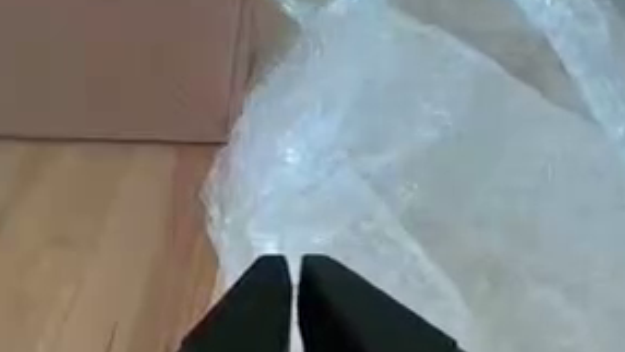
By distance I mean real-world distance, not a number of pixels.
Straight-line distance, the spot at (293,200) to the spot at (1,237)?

approx. 11.3 centimetres

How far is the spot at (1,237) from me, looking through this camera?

approx. 25.2 centimetres

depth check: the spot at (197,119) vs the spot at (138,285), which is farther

the spot at (197,119)

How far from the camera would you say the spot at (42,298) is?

approx. 23.5 centimetres

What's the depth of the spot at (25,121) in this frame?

approx. 29.8 centimetres

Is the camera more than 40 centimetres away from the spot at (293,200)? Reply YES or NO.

NO

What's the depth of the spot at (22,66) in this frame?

approx. 28.2 centimetres

